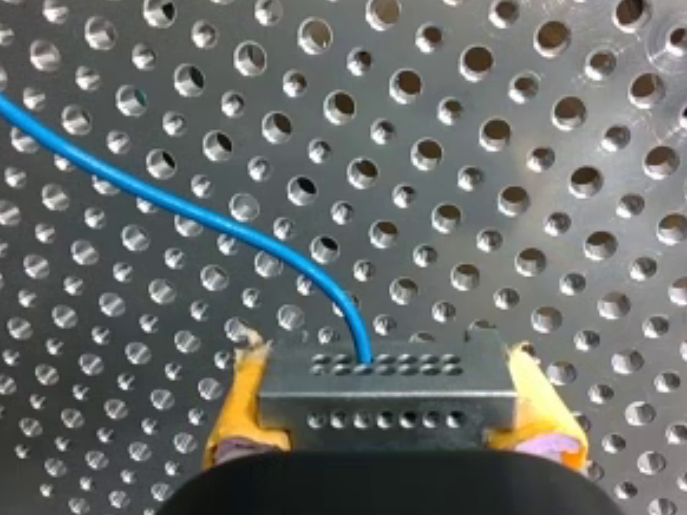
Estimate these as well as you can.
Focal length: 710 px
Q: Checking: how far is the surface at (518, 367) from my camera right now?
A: 12.2 centimeters
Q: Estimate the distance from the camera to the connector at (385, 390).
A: 10.7 centimeters
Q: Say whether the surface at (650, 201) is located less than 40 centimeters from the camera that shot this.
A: yes
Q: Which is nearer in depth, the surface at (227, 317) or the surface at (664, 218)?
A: the surface at (664, 218)
